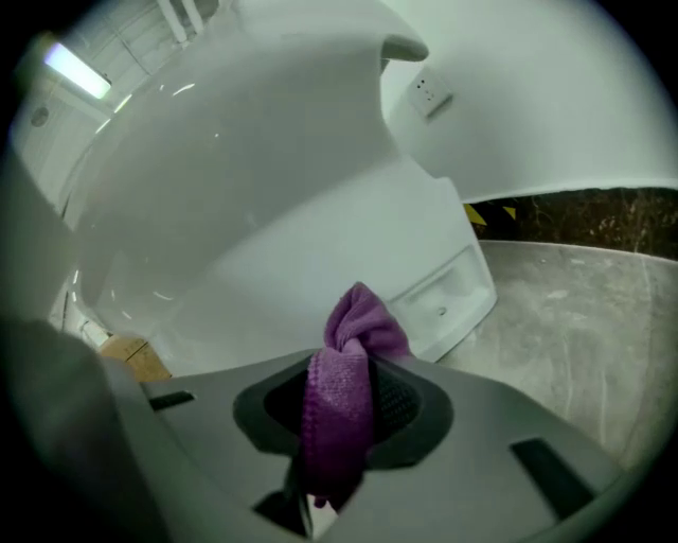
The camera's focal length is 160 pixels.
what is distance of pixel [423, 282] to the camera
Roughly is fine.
17 centimeters.
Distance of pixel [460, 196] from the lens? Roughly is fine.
32 centimeters.
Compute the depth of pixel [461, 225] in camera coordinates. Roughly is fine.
17 centimeters.
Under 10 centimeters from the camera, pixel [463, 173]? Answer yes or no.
No.
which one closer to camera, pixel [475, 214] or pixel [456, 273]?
Pixel [456, 273].
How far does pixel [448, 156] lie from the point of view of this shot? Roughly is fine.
28 centimeters.
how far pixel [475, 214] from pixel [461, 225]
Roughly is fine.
22 centimeters.
